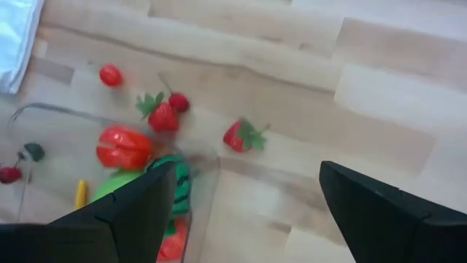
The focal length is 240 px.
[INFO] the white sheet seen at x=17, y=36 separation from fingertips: 39.1 cm.
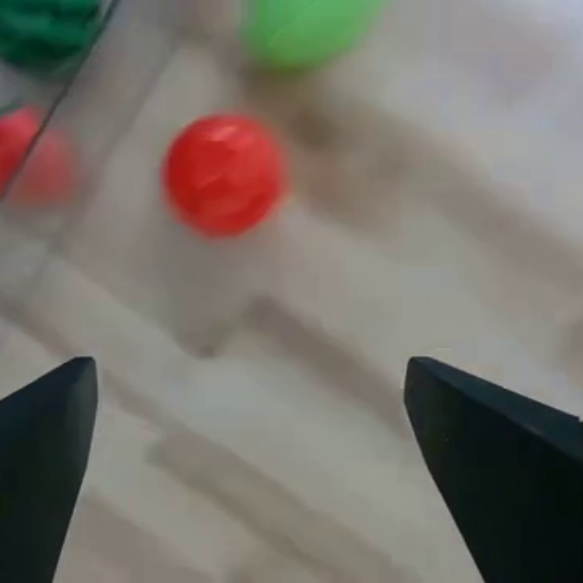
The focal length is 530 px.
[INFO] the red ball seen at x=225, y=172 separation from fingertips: 12.8 cm.
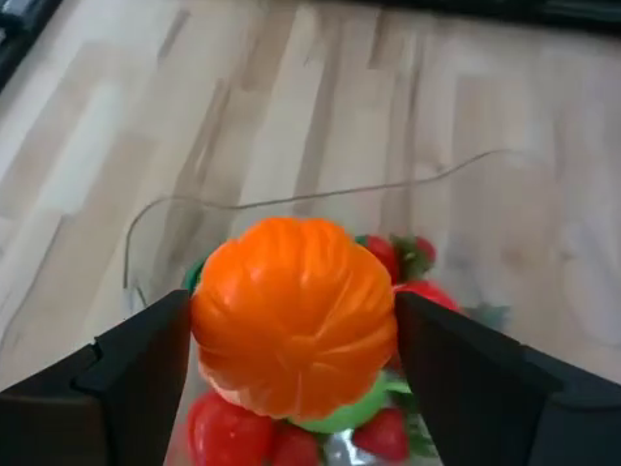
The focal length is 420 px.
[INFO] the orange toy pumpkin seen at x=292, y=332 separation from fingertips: 1.2 cm.
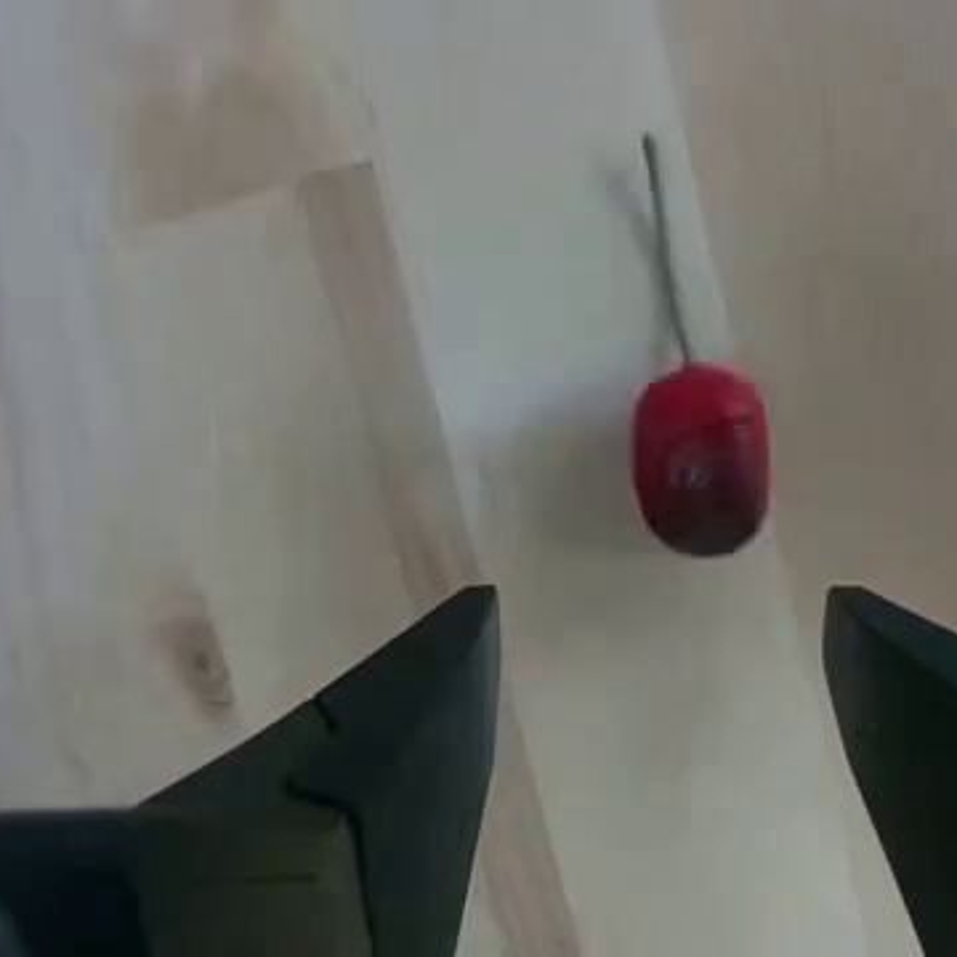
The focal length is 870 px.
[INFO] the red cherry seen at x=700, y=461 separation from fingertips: 2.0 cm.
